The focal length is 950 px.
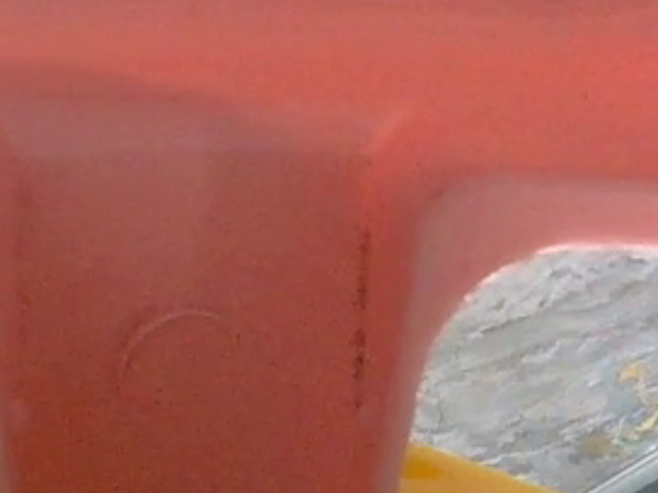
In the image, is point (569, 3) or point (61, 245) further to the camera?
point (569, 3)

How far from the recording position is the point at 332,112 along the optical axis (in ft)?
0.193

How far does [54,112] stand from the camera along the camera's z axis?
0.056 meters

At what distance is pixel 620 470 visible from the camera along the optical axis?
0.207 metres

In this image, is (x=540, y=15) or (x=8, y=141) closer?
(x=8, y=141)

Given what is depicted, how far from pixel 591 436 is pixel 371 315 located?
0.150 metres

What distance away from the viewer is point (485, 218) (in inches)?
2.24

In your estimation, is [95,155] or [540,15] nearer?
[95,155]

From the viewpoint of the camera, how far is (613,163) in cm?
6.1

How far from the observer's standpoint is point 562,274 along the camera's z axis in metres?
0.165

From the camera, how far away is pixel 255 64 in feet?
0.210

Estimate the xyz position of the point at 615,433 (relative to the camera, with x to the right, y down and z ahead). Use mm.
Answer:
(54, 35, 198)

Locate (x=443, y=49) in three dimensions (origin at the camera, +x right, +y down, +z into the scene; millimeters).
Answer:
(8, -14, 70)

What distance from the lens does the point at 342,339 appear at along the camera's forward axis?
0.195ft

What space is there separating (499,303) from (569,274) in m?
0.012

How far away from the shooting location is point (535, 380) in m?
0.183

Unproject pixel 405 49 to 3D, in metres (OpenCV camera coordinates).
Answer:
(0.005, -0.014, 0.069)
